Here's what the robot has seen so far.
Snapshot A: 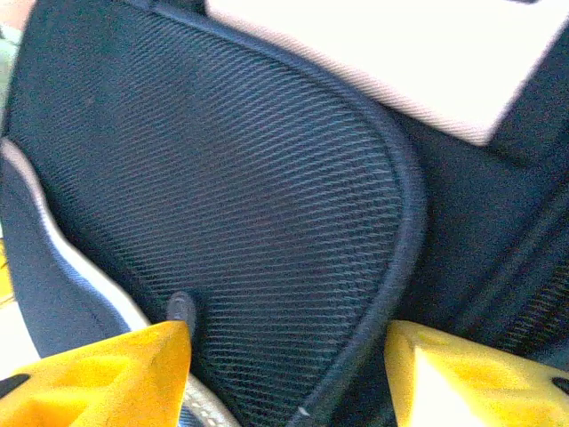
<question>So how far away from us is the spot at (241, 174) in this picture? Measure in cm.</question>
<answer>Roughly 10.7 cm</answer>
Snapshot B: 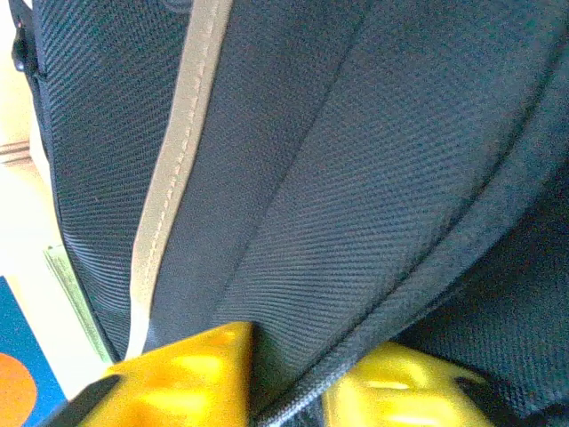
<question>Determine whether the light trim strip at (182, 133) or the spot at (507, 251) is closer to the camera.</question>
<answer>The spot at (507, 251)</answer>
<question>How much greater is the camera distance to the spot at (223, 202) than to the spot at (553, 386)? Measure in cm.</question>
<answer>Roughly 4.4 cm</answer>
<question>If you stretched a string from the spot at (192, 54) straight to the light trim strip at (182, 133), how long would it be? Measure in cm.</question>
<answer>Roughly 2.4 cm</answer>
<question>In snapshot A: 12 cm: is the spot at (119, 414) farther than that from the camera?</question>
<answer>No</answer>
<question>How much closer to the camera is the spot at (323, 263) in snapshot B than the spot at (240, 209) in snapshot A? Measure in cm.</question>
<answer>2.9 cm</answer>
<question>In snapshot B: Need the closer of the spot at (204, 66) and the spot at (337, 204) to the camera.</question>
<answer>The spot at (337, 204)</answer>
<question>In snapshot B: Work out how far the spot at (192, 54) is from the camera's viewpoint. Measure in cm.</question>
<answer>Roughly 10.0 cm</answer>
